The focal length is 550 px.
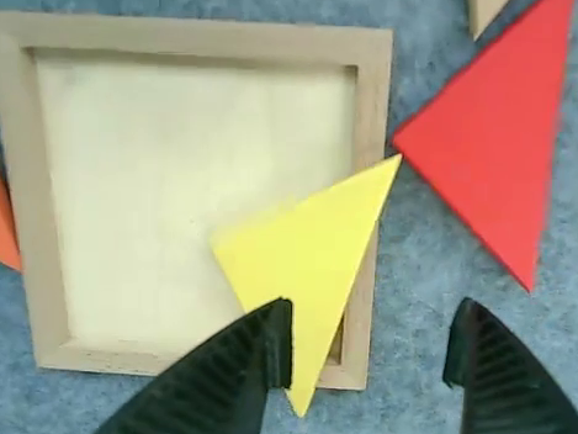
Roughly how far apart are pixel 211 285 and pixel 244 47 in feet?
0.271

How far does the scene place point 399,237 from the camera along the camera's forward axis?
18.8 centimetres

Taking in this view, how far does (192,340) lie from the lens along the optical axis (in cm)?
20.7

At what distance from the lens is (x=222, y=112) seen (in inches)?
7.05

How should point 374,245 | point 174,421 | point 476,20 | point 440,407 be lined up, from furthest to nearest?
point 440,407, point 374,245, point 476,20, point 174,421

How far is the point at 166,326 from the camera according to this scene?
0.207m

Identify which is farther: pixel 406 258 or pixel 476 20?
pixel 406 258

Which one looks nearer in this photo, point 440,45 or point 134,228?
point 440,45

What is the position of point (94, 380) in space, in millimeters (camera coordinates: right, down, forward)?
(-74, 63, 221)

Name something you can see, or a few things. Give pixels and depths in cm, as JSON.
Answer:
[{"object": "yellow triangle", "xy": [308, 250], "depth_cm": 17.6}, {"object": "tray", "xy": [374, 100], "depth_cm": 16.7}]

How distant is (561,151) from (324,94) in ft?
0.255

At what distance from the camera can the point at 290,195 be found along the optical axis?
0.183m

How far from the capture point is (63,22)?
0.173m

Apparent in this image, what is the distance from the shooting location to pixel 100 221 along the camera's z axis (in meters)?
0.198

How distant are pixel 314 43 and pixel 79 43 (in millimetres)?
72

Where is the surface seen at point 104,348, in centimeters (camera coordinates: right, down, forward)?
(-6.8, 4.8, 21.2)

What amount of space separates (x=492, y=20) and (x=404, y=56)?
27 millimetres

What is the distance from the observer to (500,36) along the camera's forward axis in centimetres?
16.0
